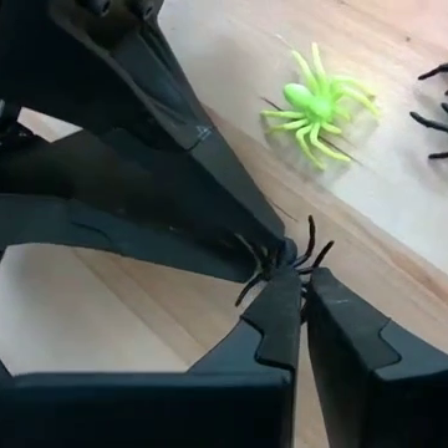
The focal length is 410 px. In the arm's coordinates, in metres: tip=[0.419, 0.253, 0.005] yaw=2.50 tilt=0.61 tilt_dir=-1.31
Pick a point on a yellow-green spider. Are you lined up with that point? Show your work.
Yellow-green spider: at (314, 106)
Spot straight below the gripper: (317, 288)
Error right in the image ≈ 0.001 m
Error up in the image ≈ 0.050 m
Image right, in the arm's axes = (cos(yaw), sin(yaw)) = (cos(2.50), sin(2.50)) = (-0.801, 0.598)
Image up, in the arm's axes = (-sin(yaw), cos(yaw)) = (-0.598, -0.801)
Move = error right × image right + error up × image up = 0.001 × (-0.801, 0.598) + 0.050 × (-0.598, -0.801) = (-0.031, -0.039) m
Goal = tip + move = (0.419, 0.253) + (-0.031, -0.039) = (0.388, 0.214) m
Distance to move = √((-0.031)² + (-0.039)²) = 0.050 m
Lined up (within 0.02 m)? 0.050 ≥ 0.02, so no
